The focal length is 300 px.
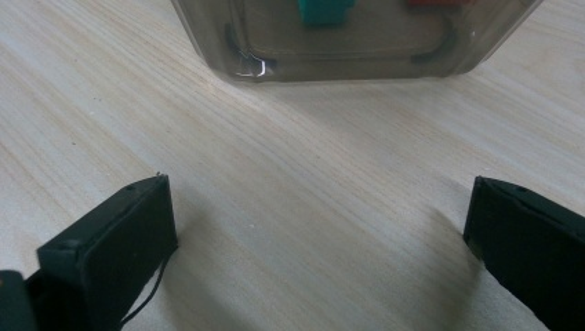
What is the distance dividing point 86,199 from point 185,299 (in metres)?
0.052

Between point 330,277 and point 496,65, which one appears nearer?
point 330,277

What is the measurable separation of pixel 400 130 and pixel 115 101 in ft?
0.383

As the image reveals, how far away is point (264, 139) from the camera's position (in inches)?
4.53

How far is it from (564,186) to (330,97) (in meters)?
0.091

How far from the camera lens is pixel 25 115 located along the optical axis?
0.397 feet

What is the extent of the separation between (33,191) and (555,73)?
0.700 ft

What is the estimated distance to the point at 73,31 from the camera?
0.468ft

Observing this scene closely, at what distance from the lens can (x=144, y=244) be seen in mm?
72

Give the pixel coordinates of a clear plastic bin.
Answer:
[345, 42]

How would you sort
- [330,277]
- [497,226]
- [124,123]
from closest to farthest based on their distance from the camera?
[497,226] < [330,277] < [124,123]

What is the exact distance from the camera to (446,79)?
12.8 centimetres

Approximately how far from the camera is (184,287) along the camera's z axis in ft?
0.302

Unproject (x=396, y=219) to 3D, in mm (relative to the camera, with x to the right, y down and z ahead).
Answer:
(35, 19, 101)

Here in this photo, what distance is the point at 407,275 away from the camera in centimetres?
9.3

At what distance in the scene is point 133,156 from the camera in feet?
0.369

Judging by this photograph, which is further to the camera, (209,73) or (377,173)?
(209,73)

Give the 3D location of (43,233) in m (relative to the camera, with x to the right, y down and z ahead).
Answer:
(-0.083, 0.023, 0.100)
